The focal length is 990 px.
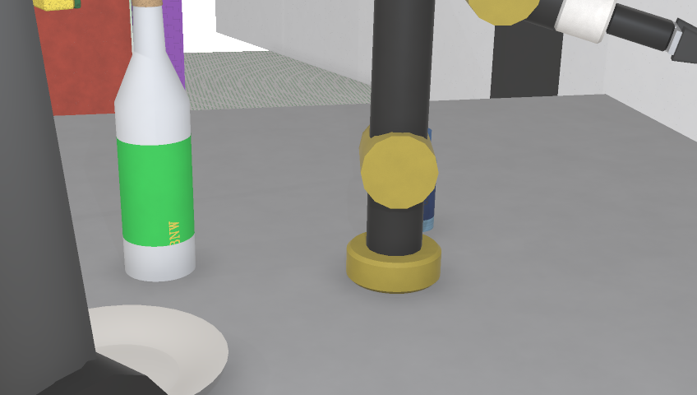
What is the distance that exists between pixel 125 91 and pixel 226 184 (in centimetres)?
36.3

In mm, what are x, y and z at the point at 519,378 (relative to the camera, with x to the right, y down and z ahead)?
(150, 159, 867)

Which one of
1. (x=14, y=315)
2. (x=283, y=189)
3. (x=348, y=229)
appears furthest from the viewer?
(x=283, y=189)

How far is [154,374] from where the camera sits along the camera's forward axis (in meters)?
0.854

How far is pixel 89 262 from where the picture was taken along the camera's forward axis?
1.085 metres

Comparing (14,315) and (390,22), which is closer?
(14,315)

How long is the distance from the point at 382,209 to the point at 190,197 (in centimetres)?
20.3

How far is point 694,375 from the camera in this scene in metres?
0.878

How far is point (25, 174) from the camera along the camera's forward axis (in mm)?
474

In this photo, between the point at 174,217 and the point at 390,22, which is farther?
the point at 174,217

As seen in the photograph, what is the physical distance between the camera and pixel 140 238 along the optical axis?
102.6 cm

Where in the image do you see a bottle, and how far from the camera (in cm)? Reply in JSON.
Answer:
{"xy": [154, 156], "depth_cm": 99.4}

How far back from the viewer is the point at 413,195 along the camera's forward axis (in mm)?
992

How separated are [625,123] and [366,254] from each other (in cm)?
79.9

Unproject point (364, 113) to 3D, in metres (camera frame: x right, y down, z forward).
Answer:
(0.028, -0.145, 1.694)

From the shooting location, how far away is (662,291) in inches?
40.98

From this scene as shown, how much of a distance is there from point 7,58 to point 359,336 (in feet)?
1.795

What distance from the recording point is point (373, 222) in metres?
1.028
